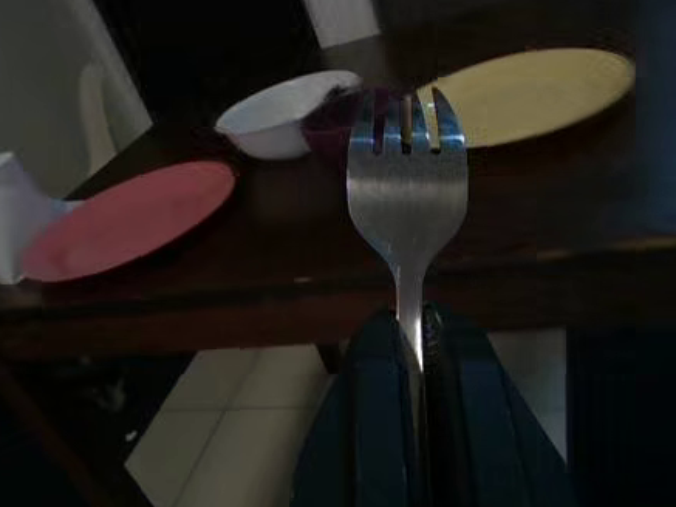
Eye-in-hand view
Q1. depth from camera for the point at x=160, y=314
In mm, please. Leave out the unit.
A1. 510

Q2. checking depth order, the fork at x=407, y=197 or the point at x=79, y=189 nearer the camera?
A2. fork at x=407, y=197

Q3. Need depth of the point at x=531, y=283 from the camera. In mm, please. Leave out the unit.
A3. 378

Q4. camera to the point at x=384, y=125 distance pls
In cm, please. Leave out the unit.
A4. 14

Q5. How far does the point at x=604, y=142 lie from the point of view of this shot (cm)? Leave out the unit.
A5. 44

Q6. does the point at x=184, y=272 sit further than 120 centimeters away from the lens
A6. no

